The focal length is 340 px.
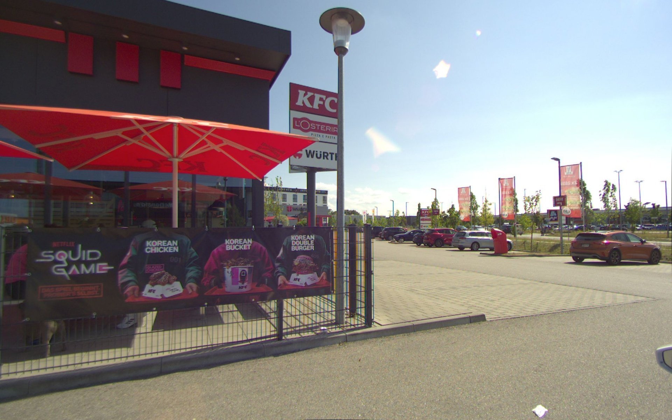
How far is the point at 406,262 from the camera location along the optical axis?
13.7 m

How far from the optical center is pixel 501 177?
114ft

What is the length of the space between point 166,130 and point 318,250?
4317 millimetres

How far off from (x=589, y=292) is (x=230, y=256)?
764 cm

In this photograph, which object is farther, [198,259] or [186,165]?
[186,165]

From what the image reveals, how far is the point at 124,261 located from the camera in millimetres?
3344

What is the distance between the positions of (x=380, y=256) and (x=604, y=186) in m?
17.7

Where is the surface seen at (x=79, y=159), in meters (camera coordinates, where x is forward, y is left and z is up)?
(6.93, 5.20, 1.03)

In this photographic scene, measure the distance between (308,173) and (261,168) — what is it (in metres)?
39.8

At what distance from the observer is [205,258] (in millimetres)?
3638

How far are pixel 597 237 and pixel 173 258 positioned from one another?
17.7 m

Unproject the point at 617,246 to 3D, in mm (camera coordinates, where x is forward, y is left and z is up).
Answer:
(15527, -12577, -1480)

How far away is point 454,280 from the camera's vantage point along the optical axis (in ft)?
29.5

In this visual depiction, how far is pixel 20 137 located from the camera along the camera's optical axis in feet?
16.6

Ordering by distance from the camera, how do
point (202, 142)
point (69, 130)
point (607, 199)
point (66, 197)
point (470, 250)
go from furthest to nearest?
point (607, 199) > point (470, 250) > point (66, 197) > point (202, 142) > point (69, 130)

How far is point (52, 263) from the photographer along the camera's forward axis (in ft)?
10.1

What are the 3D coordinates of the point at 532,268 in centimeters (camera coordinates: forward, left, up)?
(1192, -670, -187)

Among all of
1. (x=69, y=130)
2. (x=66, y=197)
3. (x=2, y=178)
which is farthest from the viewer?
(x=66, y=197)

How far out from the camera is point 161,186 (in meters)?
11.5

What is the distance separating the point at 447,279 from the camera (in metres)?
8.98

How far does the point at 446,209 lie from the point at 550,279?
117 feet

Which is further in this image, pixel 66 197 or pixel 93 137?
pixel 66 197

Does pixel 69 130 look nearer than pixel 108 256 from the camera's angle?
No
